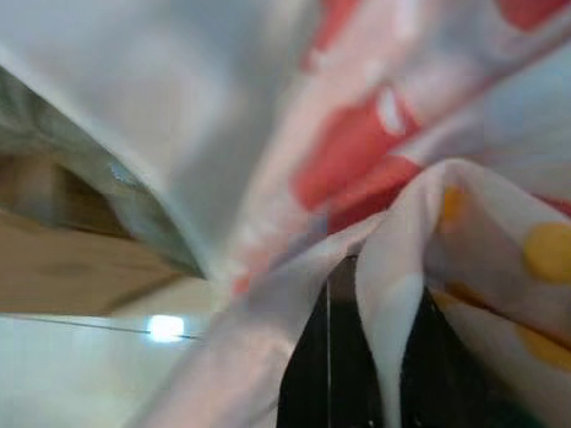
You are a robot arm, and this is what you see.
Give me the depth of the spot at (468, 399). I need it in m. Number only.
0.064

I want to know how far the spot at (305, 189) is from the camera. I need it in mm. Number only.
119

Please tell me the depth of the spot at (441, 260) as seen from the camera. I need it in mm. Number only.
90

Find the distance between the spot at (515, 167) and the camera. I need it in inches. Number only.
3.5

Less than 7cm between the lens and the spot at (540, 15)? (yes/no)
no

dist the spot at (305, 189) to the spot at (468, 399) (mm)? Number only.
66

